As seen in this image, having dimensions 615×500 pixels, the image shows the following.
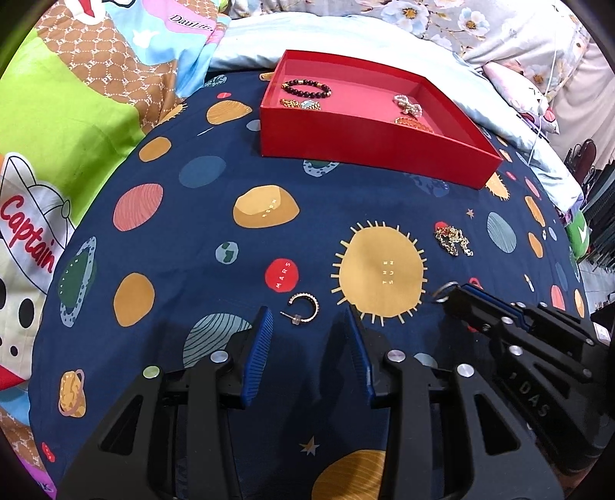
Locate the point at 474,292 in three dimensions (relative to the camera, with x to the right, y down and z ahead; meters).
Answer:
(0.108, 0.027, 0.123)

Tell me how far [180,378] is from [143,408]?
22 millimetres

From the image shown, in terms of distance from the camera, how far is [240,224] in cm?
15.2

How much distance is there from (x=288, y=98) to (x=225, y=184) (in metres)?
0.171

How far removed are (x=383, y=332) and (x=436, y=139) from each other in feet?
0.522

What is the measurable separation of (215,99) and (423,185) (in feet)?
0.900

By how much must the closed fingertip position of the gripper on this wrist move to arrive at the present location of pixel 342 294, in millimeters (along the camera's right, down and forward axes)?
(21, -9, 6)

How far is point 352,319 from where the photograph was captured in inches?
4.16

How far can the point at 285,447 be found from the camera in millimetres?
89

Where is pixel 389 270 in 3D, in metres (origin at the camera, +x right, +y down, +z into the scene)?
(0.053, 0.013, 0.148)

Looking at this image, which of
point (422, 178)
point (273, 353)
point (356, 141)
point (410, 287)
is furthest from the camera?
point (422, 178)

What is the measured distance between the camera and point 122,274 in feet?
0.400

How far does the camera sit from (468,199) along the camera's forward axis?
0.649ft

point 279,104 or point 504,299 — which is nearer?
point 504,299

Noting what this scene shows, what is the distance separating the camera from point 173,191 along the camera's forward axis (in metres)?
0.161

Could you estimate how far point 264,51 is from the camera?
0.288m

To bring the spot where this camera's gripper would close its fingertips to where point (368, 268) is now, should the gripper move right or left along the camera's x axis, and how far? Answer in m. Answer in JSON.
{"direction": "right", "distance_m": 0.039}

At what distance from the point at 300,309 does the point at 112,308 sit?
122mm

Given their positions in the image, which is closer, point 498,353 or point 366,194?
point 498,353

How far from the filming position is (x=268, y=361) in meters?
0.113

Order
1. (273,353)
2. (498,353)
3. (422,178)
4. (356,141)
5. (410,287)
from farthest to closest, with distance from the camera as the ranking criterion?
(422,178) > (356,141) > (410,287) > (273,353) > (498,353)

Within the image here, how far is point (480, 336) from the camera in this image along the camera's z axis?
0.429ft

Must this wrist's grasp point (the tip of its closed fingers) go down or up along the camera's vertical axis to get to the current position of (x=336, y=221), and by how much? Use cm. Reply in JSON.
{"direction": "up", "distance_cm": 5.4}

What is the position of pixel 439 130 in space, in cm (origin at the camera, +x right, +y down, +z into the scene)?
(19.0, -17.1, 27.0)

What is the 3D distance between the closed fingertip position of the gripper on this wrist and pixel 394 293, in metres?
0.056

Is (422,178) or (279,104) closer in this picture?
(422,178)

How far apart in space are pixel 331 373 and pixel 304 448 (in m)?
0.046
